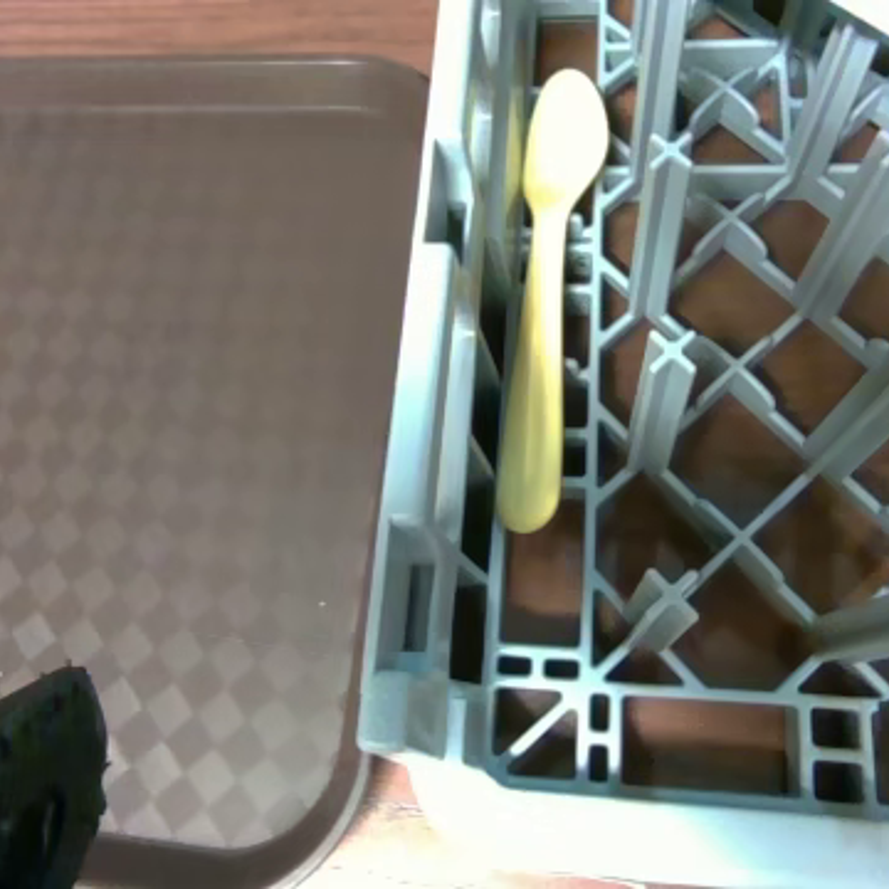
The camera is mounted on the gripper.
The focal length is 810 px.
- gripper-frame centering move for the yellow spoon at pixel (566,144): right 2.8 cm and up 5.0 cm
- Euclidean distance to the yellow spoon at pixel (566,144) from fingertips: 22.2 cm
